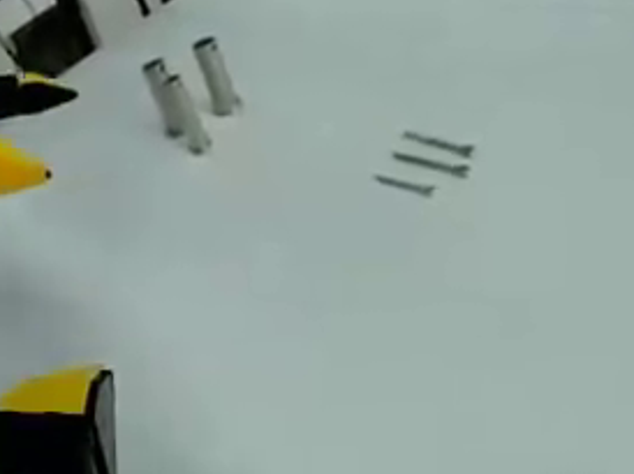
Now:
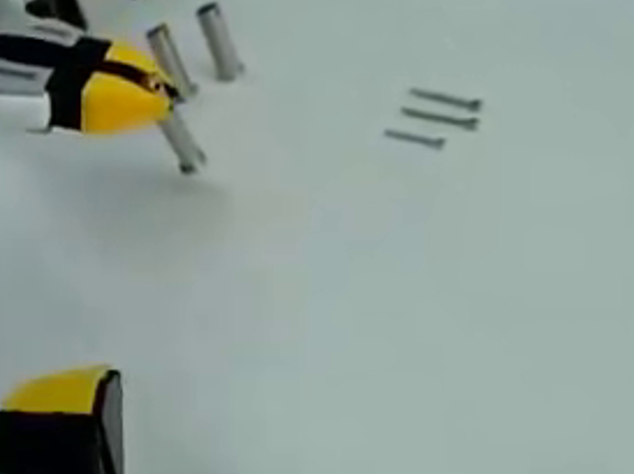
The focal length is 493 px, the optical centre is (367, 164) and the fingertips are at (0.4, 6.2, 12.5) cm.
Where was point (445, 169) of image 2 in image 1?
[437, 213]
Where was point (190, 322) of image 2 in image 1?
[182, 359]
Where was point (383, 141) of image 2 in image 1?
[374, 187]
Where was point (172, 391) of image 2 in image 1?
[172, 414]
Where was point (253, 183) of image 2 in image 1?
[244, 226]
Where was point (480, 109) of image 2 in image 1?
[471, 155]
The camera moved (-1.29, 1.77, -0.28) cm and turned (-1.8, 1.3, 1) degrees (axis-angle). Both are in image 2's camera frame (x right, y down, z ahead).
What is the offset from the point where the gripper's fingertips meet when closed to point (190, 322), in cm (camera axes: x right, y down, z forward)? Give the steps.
Same point in image 1: (182, 359)
Lens distortion: too large to triangulate
Depth ≈ 22.3 cm
Right of the camera ≈ -8.7 cm
Down from the camera ≈ 7.8 cm
Offset = (right, down, depth) - fingertips = (-8.7, 7.8, 22.3) - (0.4, 6.2, 12.5) = (-9.1, 1.6, 9.8) cm
Between the fingers? no
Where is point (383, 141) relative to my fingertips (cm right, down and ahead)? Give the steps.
Same point in image 1: (374, 187)
Lens distortion: small
Corrected for the turn = (374, 187) rotated by (1.8, -1.3, -1) degrees = (363, 171)
Disparity in y = 171 - 141 = 30 px
Pixels from centre = 171 - 164 = 7 px
Depth = (focal length * move down - pixels from centre * move ahead) / disparity = (493 * 1.77 - 7 * (-0.28)) / 30 = (872.61 - (-1.96)) / 30 = 874.57 / 30 = 29.2 cm
Right of the camera = (x - centre x) * depth / focal length = (383 - 367) * 29.2 / 493 = 0.9 cm
Down from the camera = (y - centre y) * depth / focal length = (141 - 164) * 29.2 / 493 = -1.4 cm
Offset = (right, down, depth) - fingertips = (0.9, -1.4, 29.2) - (0.4, 6.2, 12.5) = (0.5, -7.6, 16.7) cm
Between the fingers? no
